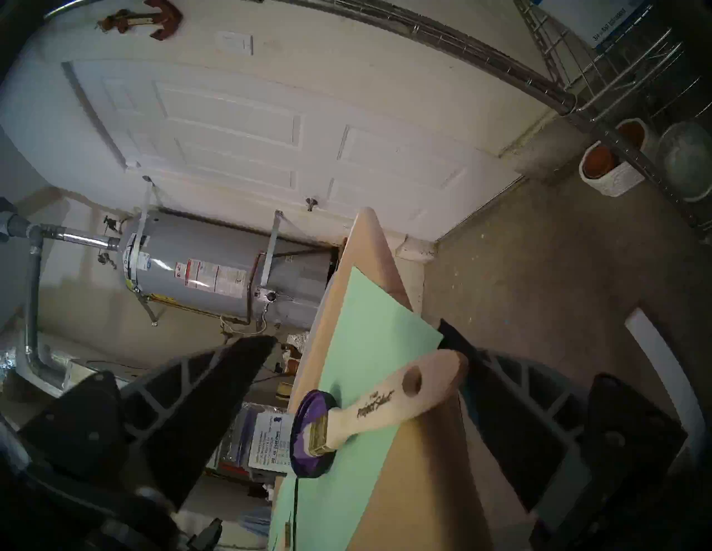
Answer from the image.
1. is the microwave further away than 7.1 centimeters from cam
I can't find the microwave in this picture.
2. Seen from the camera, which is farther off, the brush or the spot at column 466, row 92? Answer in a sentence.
Depth comparison of the brush and the spot at column 466, row 92: the farther is the spot at column 466, row 92.
